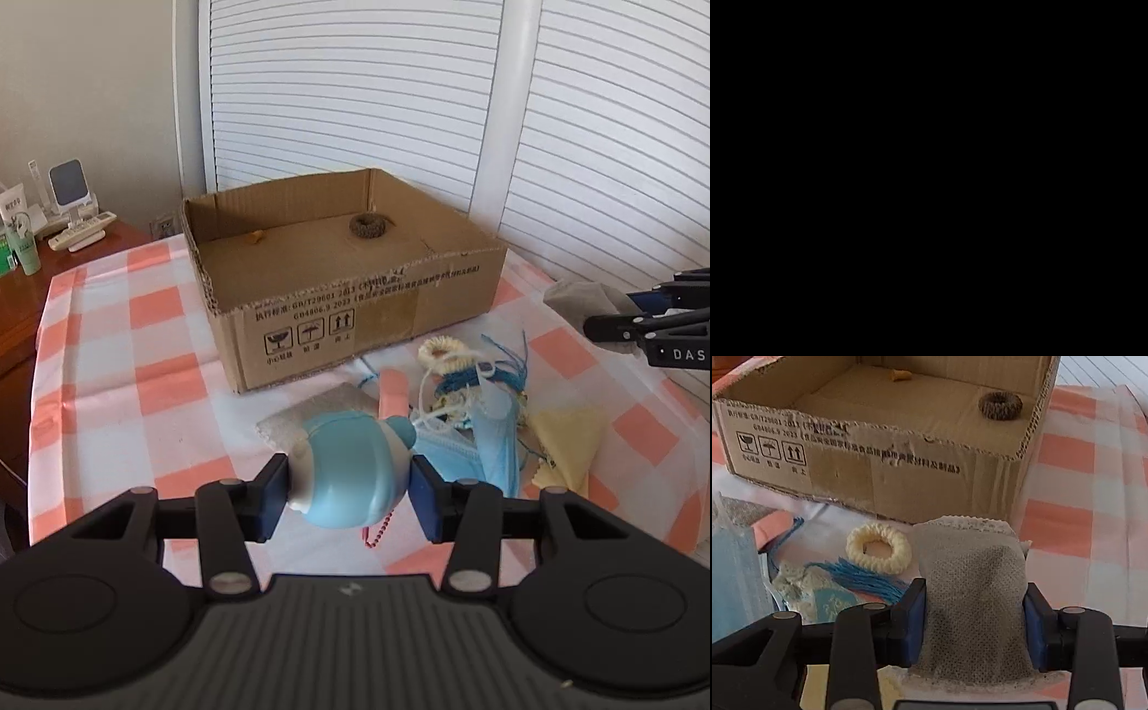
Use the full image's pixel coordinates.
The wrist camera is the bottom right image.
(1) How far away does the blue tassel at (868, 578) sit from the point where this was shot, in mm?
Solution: About 267 mm.
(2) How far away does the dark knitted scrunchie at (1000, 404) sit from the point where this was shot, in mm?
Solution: About 393 mm.
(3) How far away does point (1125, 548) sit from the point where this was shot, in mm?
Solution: About 295 mm.
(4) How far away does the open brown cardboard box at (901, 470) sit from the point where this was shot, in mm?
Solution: About 271 mm.
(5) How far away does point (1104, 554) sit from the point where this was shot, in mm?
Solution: About 291 mm.
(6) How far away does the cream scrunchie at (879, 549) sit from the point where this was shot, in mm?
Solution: About 292 mm.
